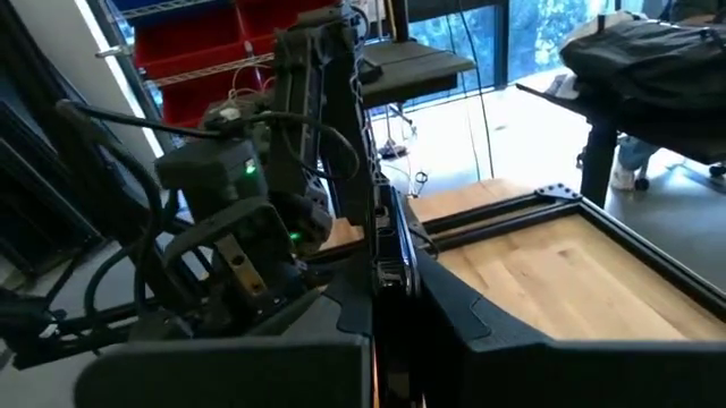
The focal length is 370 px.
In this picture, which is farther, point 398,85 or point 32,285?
point 32,285

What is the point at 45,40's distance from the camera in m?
2.136

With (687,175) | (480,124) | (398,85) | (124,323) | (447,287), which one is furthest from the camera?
(480,124)

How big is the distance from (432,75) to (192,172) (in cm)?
82.2

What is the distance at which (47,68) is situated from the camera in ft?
1.351

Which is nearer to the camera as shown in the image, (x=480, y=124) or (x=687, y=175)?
(x=687, y=175)

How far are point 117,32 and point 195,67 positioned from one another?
544 mm

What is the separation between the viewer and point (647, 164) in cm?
196.9

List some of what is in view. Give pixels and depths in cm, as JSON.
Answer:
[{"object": "thin dark phone", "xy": [385, 255], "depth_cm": 8.9}]

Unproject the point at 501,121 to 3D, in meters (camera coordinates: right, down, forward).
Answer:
(1.155, -0.684, 3.052)

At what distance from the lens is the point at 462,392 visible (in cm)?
6.5

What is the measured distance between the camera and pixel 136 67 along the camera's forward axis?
1986mm

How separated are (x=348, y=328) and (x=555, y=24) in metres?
4.107

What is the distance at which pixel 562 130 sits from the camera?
272.6 cm

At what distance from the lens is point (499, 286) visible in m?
0.574

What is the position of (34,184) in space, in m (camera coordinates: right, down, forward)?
(-1.991, -0.122, 2.220)

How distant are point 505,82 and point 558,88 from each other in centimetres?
255.3

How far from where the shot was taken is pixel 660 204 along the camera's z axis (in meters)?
1.832
